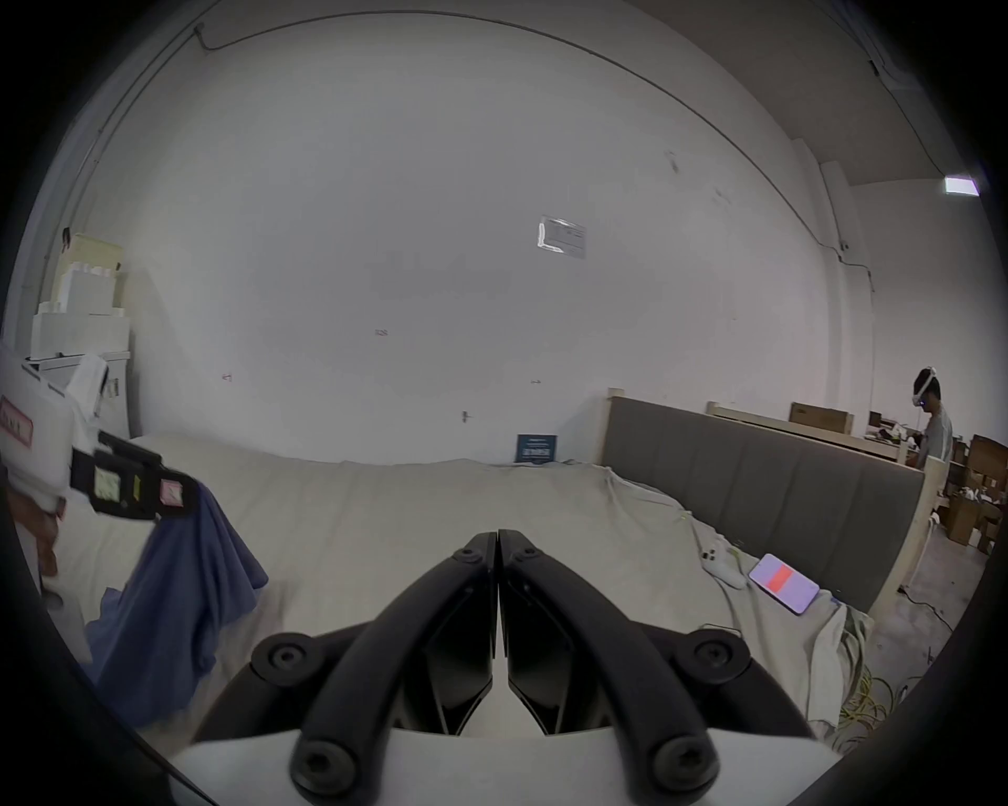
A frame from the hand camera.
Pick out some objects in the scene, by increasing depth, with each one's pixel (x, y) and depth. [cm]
white game controller: [713, 560], 46.7 cm
dark blue box: [533, 448], 122.0 cm

